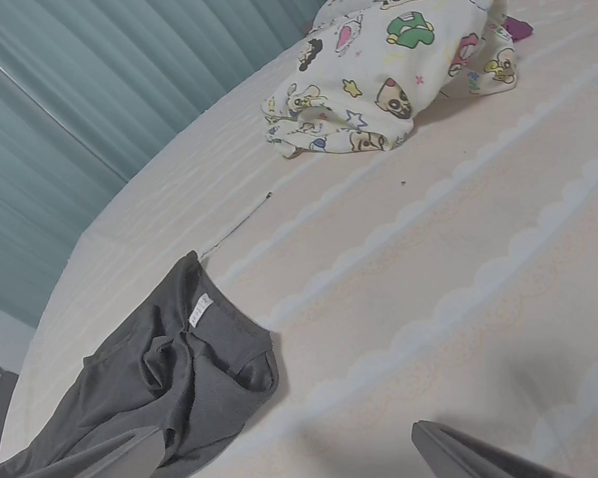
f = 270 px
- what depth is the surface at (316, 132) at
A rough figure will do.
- approx. 32 cm
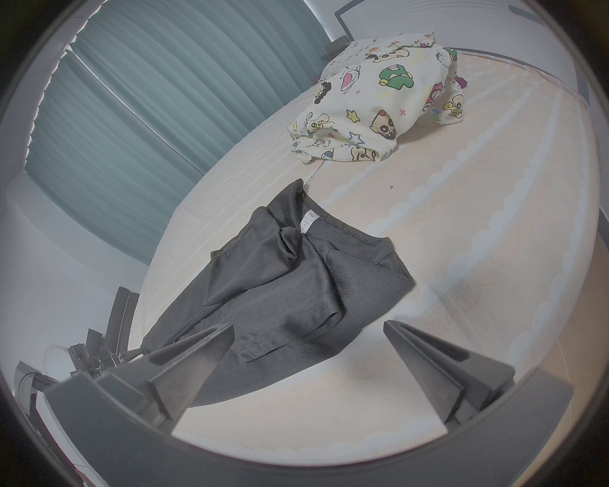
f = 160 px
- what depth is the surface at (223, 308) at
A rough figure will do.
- approx. 20 cm
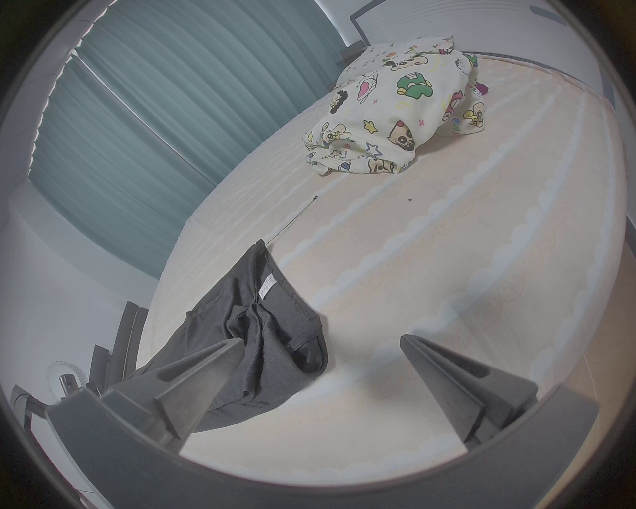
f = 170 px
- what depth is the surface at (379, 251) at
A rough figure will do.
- approx. 16 cm
